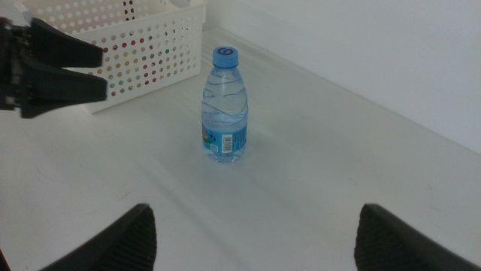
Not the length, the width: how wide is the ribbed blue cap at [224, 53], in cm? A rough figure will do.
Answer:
3 cm
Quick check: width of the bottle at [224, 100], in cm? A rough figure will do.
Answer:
6 cm
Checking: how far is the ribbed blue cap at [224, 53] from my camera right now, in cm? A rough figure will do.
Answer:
41 cm
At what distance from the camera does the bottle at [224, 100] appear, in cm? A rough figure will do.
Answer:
43 cm
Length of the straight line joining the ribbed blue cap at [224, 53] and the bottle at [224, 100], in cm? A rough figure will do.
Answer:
6 cm
